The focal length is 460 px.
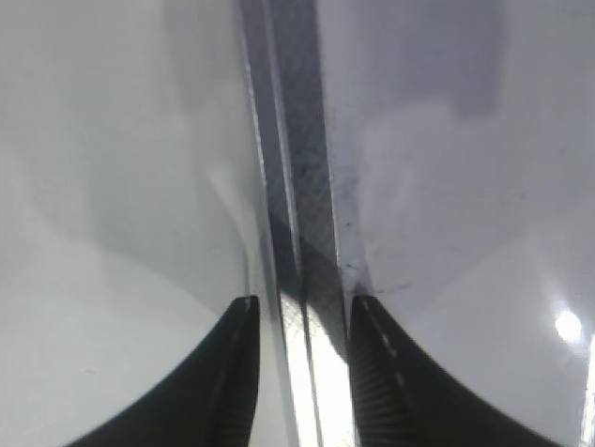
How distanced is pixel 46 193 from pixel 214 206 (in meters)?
0.040

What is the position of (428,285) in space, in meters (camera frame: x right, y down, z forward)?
(0.036, 0.017, 0.128)

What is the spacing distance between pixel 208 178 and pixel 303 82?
0.033m

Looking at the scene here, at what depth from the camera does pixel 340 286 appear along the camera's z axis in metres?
0.123

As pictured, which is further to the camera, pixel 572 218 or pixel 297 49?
pixel 572 218

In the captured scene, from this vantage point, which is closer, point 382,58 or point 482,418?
point 482,418

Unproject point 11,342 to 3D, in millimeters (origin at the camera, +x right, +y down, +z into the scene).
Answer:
(-75, 31, 122)

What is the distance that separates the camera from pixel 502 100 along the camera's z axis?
114 millimetres

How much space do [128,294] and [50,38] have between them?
6.4cm

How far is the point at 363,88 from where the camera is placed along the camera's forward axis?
108 millimetres

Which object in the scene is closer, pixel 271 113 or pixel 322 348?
pixel 271 113

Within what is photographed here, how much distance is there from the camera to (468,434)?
0.210ft

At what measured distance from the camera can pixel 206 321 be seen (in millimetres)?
129

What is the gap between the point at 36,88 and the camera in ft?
0.339

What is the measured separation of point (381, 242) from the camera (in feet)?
0.398

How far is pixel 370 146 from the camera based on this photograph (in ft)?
0.370

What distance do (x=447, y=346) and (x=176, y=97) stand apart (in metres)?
0.100

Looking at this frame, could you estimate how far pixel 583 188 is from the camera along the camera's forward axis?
126 mm

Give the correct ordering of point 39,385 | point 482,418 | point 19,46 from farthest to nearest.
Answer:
point 39,385, point 19,46, point 482,418

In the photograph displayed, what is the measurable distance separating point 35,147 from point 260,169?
2.06 inches

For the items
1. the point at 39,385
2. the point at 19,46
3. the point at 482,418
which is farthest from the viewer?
the point at 39,385

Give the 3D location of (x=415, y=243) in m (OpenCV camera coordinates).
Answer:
(0.031, 0.005, 0.123)

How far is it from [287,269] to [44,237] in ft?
0.199
